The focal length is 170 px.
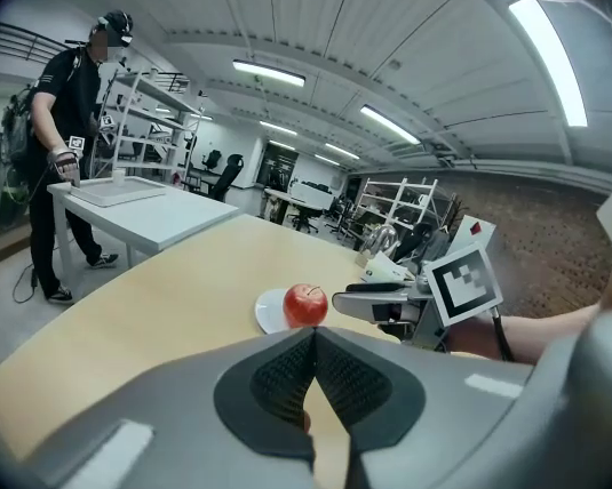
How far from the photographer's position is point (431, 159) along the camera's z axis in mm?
3006

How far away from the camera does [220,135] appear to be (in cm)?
461.8

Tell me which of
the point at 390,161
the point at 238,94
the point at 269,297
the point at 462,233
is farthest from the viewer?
the point at 390,161

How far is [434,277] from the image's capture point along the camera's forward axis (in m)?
0.143

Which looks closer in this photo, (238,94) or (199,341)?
(199,341)

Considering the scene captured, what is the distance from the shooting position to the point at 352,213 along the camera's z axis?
15.530 ft

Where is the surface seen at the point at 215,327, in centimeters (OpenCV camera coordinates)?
(-13.8, 12.6, 23.3)

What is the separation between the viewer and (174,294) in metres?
0.255

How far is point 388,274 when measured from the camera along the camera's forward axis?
0.536 metres

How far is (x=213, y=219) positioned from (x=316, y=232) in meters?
3.621

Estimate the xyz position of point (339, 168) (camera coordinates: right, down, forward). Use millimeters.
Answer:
(1008, -2346, 5016)

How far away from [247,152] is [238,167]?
11.924 ft

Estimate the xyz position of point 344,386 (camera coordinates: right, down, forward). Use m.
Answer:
(0.020, 0.076, 0.075)

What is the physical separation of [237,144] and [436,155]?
5.321 metres

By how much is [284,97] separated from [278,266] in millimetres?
4507

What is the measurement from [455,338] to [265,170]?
17.875 feet

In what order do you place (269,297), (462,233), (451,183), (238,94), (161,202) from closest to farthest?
1. (269,297)
2. (161,202)
3. (462,233)
4. (451,183)
5. (238,94)

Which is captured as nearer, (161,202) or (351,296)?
(351,296)

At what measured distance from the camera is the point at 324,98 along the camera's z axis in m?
2.905

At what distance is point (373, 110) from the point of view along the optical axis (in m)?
2.185

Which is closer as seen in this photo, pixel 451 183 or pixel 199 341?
pixel 199 341

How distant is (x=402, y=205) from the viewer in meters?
3.439

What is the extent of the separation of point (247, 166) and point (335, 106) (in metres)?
3.134
